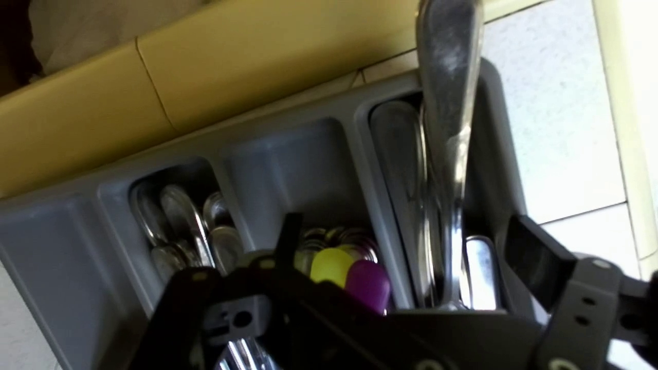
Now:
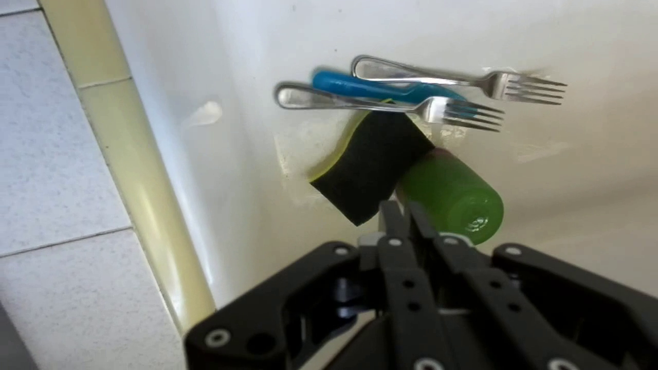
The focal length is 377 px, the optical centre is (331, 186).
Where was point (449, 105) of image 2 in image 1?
out of view
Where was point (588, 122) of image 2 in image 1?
out of view
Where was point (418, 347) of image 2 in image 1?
on the gripper
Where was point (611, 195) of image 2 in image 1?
out of view
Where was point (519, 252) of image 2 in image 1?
on the gripper
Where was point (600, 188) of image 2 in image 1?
out of view
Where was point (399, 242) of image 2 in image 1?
on the gripper
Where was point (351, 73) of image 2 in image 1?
out of view
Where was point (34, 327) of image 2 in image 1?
out of view
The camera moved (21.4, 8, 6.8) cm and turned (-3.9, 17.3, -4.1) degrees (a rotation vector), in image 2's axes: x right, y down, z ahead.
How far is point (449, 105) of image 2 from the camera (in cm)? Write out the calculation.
In image 1: out of view, so can't triangulate
Depth ≈ 38.0 cm
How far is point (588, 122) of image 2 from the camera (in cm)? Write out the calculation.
In image 1: out of view, so can't triangulate
Depth ≈ 40.9 cm
